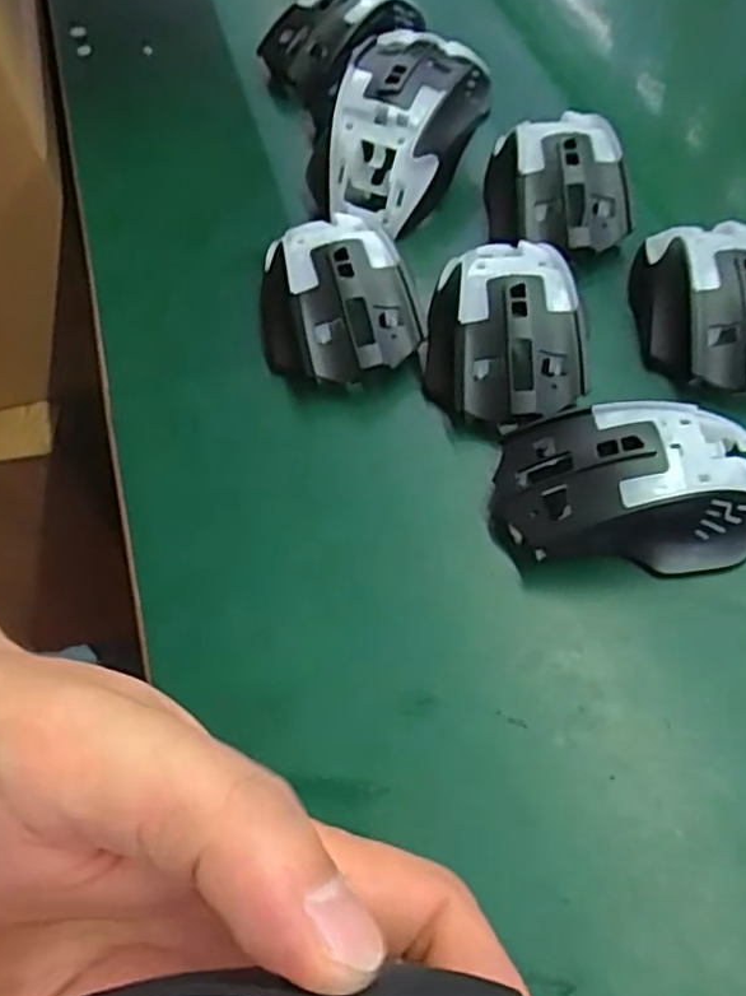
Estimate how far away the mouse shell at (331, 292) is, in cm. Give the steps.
Edges: (340, 215), (340, 389)
Actual size ~ 8.3 cm
Apparent size = 389 - 215 = 174 px
Focal length ~ 780 px
Distance = focal length * actual size / apparent size = 780 * 8.3 / 174 = 37.2 cm
